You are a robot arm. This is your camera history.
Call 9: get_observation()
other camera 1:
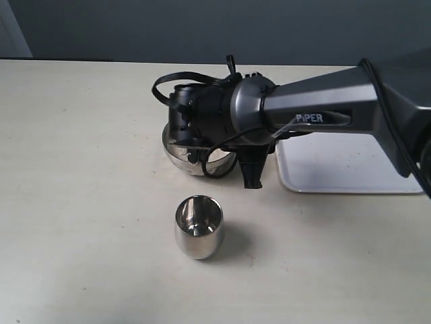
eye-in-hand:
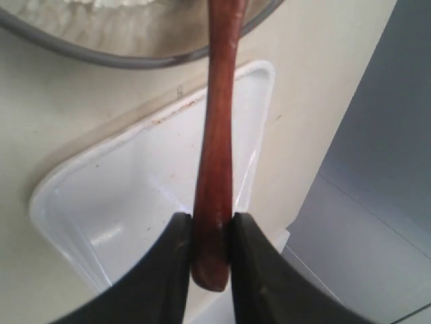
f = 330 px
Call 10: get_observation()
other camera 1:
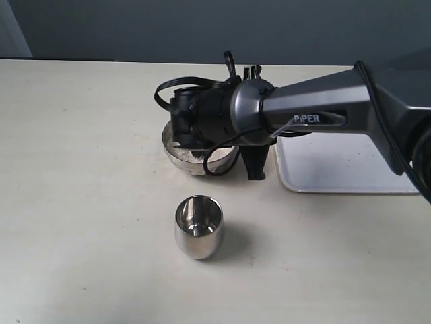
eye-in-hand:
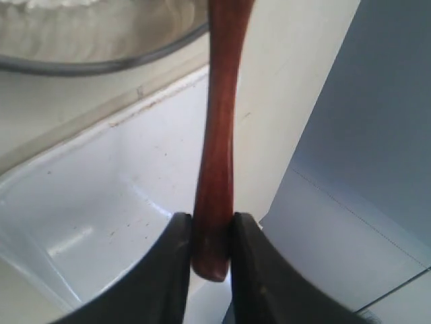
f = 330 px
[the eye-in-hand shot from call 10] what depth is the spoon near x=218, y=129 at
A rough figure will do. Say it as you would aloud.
ninety-nine millimetres
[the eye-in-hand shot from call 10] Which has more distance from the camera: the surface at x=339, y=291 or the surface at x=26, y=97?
the surface at x=339, y=291
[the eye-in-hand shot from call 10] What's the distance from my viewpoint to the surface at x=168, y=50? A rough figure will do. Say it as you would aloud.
one hundred three millimetres
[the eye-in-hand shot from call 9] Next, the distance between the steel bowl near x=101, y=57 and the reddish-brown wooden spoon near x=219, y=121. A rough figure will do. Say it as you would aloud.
thirty-seven millimetres
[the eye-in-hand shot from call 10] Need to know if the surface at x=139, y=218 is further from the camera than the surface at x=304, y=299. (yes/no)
yes
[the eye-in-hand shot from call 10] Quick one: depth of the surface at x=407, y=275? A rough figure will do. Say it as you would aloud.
nine hundred thirty-nine millimetres
